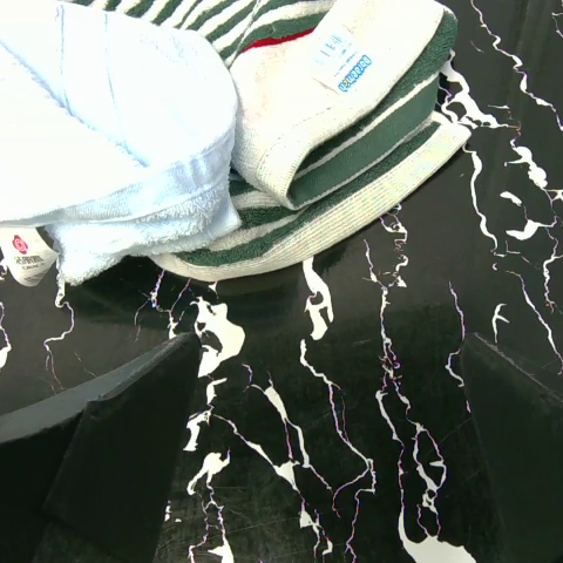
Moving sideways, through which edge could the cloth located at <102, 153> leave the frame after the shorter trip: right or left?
Left

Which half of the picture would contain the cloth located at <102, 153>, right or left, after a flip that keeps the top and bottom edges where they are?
Right

